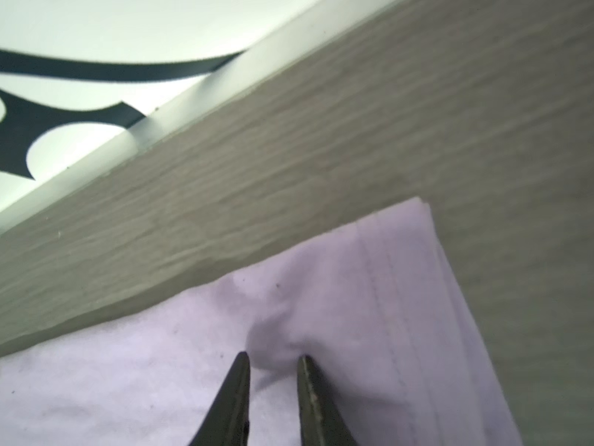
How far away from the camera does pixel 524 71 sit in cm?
8.8

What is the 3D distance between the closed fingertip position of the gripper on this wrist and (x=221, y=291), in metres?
0.036

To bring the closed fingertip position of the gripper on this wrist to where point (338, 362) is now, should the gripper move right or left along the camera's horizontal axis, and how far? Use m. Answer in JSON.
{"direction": "right", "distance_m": 0.024}

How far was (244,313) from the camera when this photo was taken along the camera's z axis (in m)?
0.102

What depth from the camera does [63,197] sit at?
0.162 m

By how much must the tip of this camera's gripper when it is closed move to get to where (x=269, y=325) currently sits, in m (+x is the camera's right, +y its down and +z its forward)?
(-0.002, -0.013, 0.005)

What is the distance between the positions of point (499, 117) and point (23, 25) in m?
0.181

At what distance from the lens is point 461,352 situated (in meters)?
0.083

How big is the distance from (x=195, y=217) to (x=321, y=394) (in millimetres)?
91

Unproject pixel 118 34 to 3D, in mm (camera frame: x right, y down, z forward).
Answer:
(-80, -79, 106)

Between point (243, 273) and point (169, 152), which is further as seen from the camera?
point (169, 152)

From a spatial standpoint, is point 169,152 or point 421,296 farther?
point 169,152

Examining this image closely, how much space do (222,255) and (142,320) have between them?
2.05 inches

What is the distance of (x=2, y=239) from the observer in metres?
0.180

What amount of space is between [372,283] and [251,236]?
53 mm

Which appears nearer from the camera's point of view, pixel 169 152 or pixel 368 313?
pixel 368 313

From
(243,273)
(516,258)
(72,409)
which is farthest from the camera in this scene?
(72,409)

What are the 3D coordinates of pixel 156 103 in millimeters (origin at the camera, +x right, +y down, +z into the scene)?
(-86, -68, 145)

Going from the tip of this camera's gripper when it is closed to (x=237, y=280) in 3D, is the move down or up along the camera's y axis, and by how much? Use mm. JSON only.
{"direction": "up", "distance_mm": 28}

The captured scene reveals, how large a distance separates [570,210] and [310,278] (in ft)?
0.264

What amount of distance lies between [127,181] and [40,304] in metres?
0.105

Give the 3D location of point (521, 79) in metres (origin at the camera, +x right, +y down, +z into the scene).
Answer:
(0.072, -0.043, 0.088)

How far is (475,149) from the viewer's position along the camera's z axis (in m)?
0.089

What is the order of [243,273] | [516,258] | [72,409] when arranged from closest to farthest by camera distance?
1. [516,258]
2. [243,273]
3. [72,409]

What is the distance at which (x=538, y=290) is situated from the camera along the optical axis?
3.18 inches

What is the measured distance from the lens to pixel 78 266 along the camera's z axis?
5.76 inches

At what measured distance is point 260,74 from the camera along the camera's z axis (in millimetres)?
126
